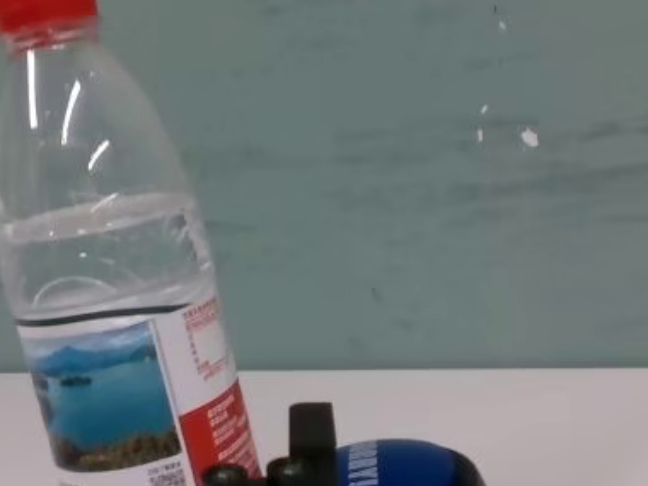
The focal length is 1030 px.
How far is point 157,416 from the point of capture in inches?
11.62

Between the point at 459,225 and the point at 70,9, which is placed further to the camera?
the point at 459,225

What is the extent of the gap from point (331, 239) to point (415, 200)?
0.199 ft

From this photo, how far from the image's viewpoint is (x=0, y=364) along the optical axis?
788mm

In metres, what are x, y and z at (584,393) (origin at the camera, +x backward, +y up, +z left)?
(-0.512, -0.074, -0.127)

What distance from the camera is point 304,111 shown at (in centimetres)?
59.6

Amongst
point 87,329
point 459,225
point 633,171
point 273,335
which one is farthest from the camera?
point 273,335

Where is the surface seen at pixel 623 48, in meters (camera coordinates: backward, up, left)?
(-0.501, 0.092, -0.141)

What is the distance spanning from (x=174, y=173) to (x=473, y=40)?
26.6cm

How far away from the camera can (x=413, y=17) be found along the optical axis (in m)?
0.549

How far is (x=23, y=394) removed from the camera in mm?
708

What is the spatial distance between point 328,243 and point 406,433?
147mm

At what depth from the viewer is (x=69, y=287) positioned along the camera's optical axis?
0.948 ft

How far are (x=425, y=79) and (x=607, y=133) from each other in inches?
3.91

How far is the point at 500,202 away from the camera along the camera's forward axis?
550mm

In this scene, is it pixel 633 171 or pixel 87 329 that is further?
pixel 633 171

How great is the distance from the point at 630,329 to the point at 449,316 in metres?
0.098

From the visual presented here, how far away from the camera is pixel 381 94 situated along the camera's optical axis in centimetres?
56.9

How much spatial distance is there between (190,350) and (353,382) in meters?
0.304

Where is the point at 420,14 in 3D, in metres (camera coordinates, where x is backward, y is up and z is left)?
(-0.546, 0.119, -0.050)

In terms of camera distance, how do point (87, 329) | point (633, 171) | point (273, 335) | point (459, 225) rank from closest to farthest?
point (87, 329) → point (633, 171) → point (459, 225) → point (273, 335)

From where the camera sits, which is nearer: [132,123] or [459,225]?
[132,123]

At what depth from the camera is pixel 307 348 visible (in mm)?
637
